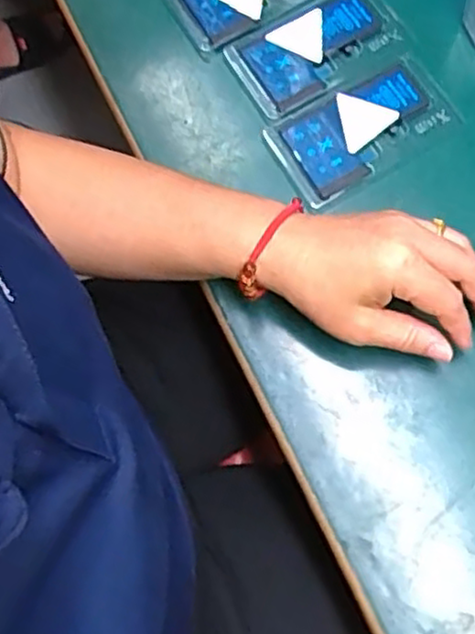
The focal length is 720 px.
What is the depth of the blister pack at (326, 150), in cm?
51.5
